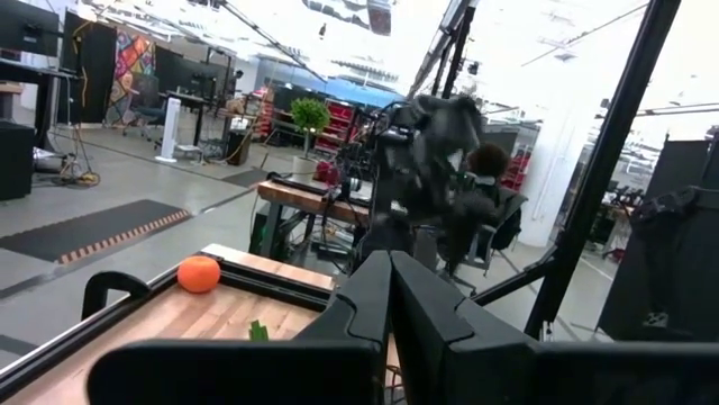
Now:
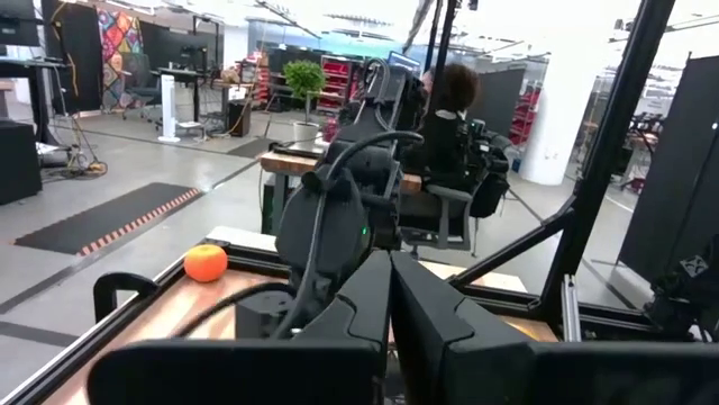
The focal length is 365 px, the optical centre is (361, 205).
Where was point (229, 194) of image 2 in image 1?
[218, 219]
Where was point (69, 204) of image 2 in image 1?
[54, 210]
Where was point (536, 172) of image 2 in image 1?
[522, 232]
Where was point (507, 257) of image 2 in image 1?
[490, 298]
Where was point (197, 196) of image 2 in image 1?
[185, 218]
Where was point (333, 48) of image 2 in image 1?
[337, 93]
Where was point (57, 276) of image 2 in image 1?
[29, 282]
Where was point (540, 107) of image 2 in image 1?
[529, 170]
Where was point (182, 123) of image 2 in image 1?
[181, 145]
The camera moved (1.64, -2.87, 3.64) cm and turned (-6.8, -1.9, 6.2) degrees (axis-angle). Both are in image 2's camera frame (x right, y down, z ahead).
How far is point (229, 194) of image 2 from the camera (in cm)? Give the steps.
Same point in image 1: (218, 219)
Lens distortion: small
Corrected for the turn = (218, 219) rotated by (6.8, 1.9, -6.2) degrees = (232, 190)
Shift in y = 190 − 194 = -4 px, too small to triangulate
Depth by eye ≈ 352.1 cm
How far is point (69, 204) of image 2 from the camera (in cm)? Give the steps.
Same point in image 1: (54, 210)
Lens distortion: small
Corrected for the turn = (54, 210) rotated by (6.8, 1.9, -6.2) degrees = (74, 199)
Shift in x = 74 − 69 = 5 px, too small to triangulate
Depth by eye ≈ 286.2 cm
